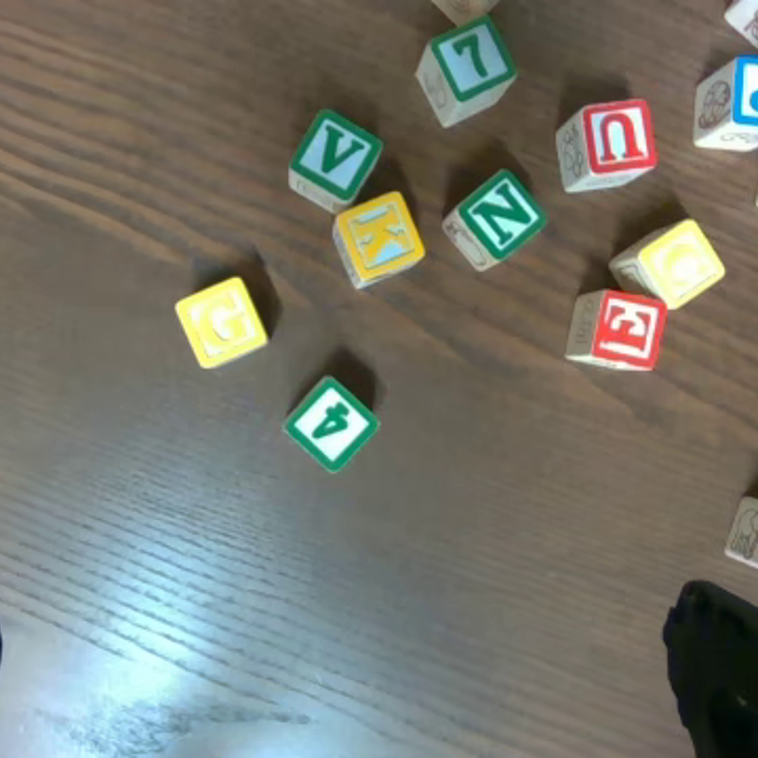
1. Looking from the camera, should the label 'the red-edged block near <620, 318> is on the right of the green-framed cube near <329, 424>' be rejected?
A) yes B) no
B)
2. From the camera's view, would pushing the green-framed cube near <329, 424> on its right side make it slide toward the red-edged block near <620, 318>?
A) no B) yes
A)
